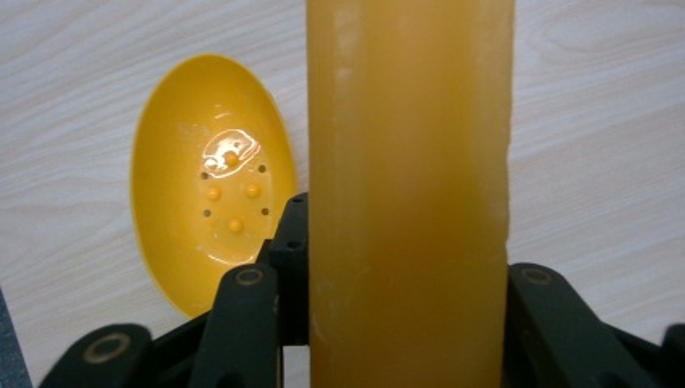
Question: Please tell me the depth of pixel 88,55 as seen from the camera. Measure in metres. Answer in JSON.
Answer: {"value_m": 0.218}

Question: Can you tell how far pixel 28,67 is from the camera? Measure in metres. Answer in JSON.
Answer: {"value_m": 0.216}

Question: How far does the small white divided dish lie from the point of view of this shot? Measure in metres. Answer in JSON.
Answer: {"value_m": null}

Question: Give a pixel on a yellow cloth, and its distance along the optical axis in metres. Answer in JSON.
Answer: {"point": null, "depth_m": null}

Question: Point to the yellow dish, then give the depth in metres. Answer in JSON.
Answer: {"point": [212, 173], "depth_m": 0.192}

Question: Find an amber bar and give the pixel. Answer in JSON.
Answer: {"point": [411, 194]}

